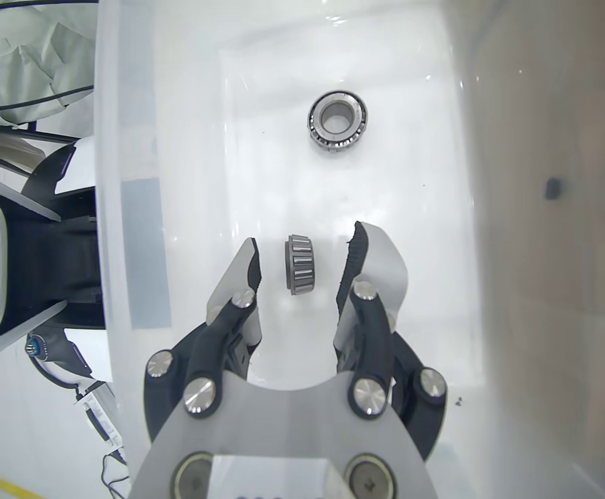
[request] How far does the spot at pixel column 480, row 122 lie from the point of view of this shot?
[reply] About 13.3 cm.
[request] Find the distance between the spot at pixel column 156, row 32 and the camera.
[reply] About 18.2 cm.
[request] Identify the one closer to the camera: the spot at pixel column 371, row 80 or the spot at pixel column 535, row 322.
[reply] The spot at pixel column 535, row 322.
